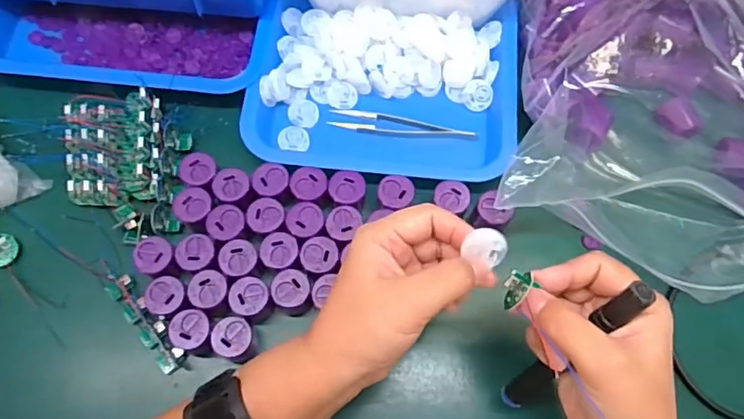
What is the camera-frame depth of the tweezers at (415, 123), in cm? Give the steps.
Edges: (336, 121), (470, 137)
Real size parallel to the image plane: about 11.6 cm
Size in the image = sqrt((470 - 336)^2 + (137 - 121)^2) = 135 px
Focal length: about 550 px
Depth = focal length * real size / size in the image = 550 * 11.6 / 135 = 47.3 cm
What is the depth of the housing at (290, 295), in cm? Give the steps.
Edges: (290, 268), (291, 316)
Real size parallel to the image plane: about 3.5 cm
Size in the image = sqrt((291 - 290)^2 + (316 - 268)^2) = 48 px
Depth = focal length * real size / size in the image = 550 * 3.5 / 48 = 40.1 cm
